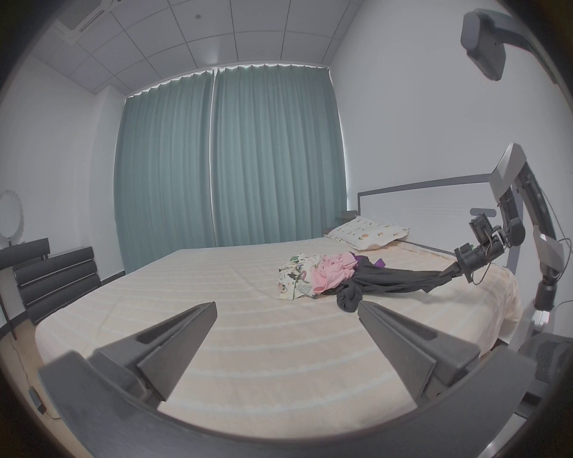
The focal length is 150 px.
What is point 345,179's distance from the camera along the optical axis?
6.248 ft

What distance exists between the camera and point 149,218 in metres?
1.67

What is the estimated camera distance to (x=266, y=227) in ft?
6.12

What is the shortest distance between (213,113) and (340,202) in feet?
6.70

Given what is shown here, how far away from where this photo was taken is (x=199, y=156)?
1.65 meters

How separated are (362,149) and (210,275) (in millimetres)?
1792

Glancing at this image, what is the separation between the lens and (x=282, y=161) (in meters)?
1.80

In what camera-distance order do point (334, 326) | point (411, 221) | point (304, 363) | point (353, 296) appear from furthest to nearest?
point (411, 221) > point (353, 296) > point (334, 326) > point (304, 363)

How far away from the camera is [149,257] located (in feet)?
5.69

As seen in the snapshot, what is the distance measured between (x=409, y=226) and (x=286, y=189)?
134.3 cm

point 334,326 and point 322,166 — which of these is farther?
point 322,166

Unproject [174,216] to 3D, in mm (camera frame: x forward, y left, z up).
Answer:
(1709, 1423, 152)

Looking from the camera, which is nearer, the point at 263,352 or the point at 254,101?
the point at 263,352

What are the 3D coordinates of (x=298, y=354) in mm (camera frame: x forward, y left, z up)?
(287, -27, -282)

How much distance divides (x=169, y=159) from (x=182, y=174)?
29.7 cm

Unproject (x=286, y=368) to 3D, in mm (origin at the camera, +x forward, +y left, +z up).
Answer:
(251, 0, -287)

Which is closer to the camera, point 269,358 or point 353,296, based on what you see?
point 269,358

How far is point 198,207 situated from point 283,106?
170.8 centimetres

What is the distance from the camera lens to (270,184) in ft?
5.94

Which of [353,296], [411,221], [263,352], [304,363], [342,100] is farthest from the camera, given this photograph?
[342,100]

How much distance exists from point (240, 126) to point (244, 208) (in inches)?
41.13

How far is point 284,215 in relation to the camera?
187.7 cm

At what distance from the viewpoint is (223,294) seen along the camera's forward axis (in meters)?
0.57
